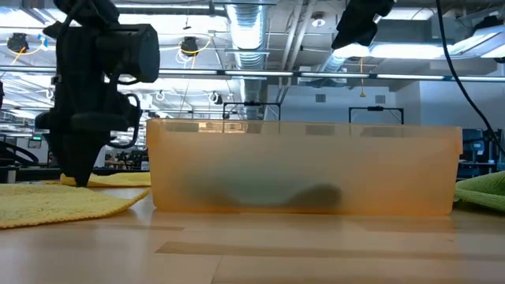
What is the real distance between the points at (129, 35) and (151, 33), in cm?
3.2
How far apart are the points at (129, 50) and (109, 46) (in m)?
0.028
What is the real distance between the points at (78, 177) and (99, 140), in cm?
5.4
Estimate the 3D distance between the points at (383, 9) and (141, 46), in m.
0.369
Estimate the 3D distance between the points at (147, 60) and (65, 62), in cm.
10.3
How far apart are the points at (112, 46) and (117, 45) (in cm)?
0.8
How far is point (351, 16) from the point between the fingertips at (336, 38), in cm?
3.7
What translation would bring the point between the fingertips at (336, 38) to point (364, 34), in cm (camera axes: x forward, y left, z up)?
2.7, -5.5, 1.7
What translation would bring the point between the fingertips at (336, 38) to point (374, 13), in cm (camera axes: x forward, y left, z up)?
2.2, -6.8, 4.9
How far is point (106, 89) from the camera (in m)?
0.367
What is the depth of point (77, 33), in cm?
33.6
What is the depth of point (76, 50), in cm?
33.6
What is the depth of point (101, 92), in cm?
36.3
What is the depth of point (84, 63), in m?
0.341
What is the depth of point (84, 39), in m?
0.340
